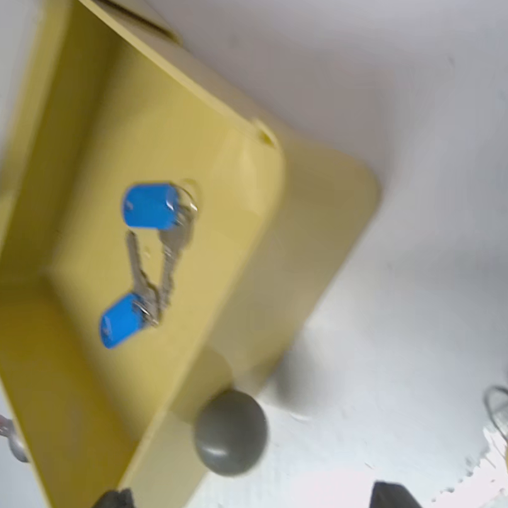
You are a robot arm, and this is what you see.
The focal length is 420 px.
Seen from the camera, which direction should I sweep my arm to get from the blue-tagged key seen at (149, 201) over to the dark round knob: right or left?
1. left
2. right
2
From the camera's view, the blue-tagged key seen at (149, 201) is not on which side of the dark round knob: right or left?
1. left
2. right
2
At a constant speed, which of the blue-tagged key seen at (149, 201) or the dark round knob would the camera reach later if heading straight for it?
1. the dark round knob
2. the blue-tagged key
2
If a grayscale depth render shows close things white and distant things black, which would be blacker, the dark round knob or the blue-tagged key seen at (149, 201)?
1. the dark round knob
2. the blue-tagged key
2
